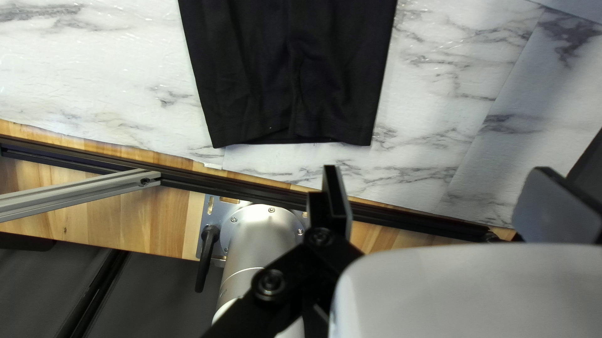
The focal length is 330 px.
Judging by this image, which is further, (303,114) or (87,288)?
(87,288)

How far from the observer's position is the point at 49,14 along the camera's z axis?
0.344 m

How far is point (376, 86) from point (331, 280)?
1.064ft

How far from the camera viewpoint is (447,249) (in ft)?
0.259

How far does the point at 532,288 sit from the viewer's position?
6.9 centimetres

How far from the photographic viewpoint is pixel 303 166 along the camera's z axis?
437 mm

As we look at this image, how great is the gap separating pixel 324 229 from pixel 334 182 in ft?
0.083

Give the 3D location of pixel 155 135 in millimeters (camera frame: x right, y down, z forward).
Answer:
(-169, -44, 410)

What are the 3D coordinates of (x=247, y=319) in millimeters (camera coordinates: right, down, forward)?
(-12, 40, 88)

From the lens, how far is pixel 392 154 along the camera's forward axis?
1.419 ft

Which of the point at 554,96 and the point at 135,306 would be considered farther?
the point at 135,306

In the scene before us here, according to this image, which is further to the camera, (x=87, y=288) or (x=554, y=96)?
(x=87, y=288)

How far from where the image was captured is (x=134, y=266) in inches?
35.77

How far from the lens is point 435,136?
423mm

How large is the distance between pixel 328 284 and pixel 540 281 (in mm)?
55

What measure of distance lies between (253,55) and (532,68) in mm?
324

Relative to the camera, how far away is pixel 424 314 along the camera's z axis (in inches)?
2.55
